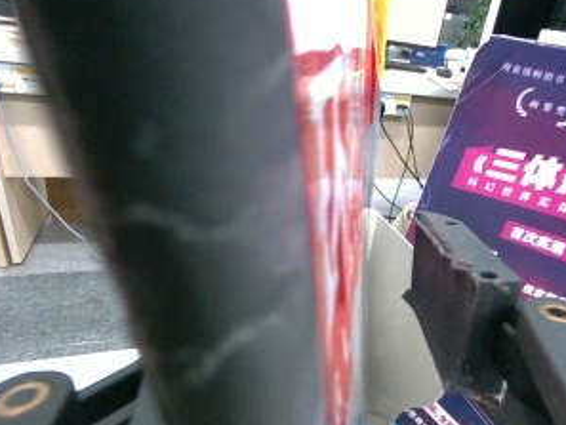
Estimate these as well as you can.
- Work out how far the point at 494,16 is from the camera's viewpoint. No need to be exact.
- Somewhere near 1254 millimeters.
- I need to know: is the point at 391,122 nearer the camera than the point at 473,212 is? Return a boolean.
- False
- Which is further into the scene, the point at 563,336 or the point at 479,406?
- the point at 479,406
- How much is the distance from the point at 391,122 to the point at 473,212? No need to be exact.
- Looks like 1424 millimeters.
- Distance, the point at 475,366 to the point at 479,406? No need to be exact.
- ~168 millimeters
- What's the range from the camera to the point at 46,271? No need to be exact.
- Its depth is about 1484 millimeters.
